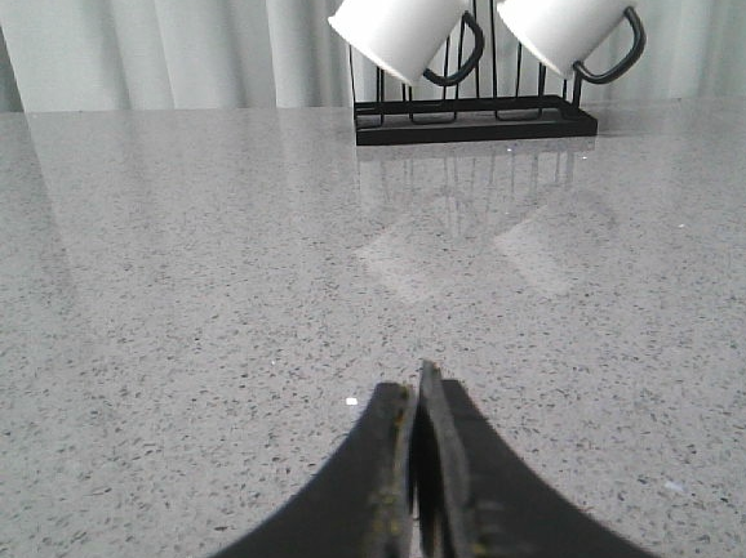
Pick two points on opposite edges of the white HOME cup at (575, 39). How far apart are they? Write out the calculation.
Real size ≈ 10.3 cm
Edges: (519, 39), (644, 39)
Size in the image = 644 - 519 = 125 px
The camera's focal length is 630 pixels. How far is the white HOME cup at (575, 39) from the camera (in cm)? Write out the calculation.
Depth = focal length · real size / size in the image = 630 · 10.3 / 125 = 51.9 cm
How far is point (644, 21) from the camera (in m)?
0.73
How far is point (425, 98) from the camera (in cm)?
71.3
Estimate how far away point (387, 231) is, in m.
0.40
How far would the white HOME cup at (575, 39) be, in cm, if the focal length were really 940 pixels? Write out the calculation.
Depth = focal length · real size / size in the image = 940 · 10.3 / 125 = 77.5 cm
